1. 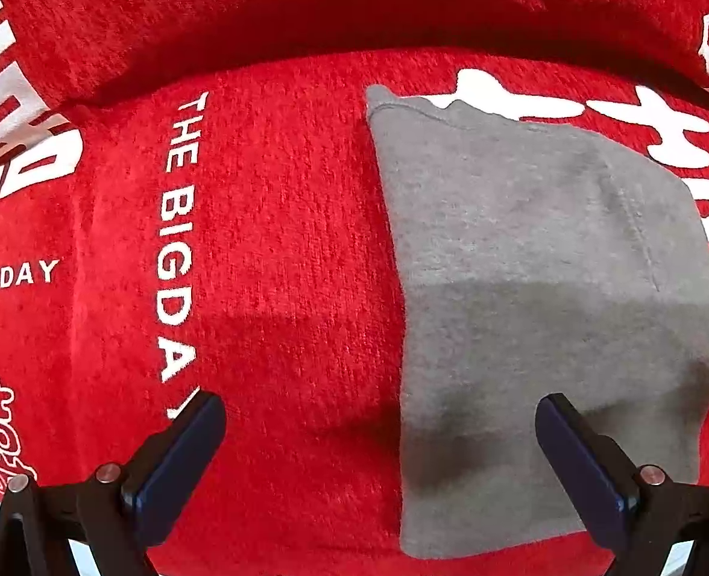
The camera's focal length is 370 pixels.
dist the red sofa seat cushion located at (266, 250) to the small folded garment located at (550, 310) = 20 centimeters
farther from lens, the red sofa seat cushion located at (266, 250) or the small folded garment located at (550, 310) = The red sofa seat cushion
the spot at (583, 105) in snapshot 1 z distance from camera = 27 centimeters
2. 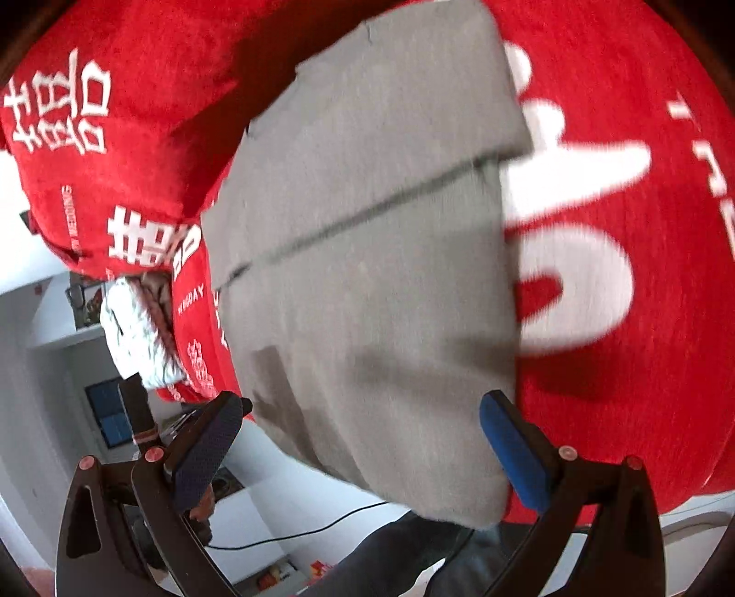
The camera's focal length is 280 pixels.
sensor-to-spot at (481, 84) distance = 11 centimeters
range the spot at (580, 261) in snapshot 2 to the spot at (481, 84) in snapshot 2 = 11 centimeters
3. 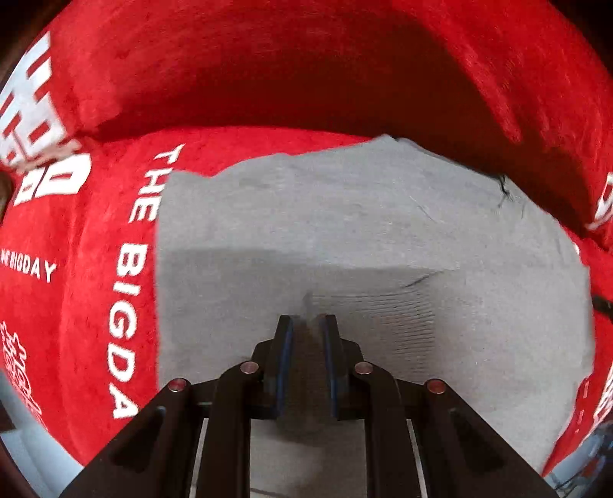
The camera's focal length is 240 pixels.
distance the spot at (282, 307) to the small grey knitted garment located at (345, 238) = 6 centimeters
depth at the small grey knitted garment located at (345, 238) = 16 centimeters
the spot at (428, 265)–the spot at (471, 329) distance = 6 centimeters
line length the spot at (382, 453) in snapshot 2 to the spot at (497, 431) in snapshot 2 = 13 centimeters
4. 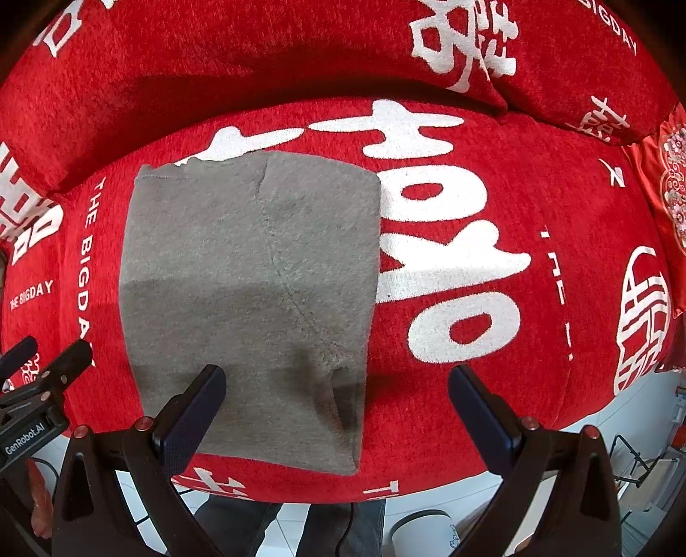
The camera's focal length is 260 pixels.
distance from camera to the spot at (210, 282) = 17 centimeters
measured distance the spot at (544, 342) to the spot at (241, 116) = 43 centimeters
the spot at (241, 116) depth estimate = 25 centimeters
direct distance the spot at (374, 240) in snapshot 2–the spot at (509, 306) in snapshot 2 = 9 centimeters
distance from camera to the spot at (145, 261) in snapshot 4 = 18 centimeters
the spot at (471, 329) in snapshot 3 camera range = 14 centimeters
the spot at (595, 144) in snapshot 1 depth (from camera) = 21 centimeters
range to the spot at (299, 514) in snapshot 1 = 23 centimeters
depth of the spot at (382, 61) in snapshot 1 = 30 centimeters
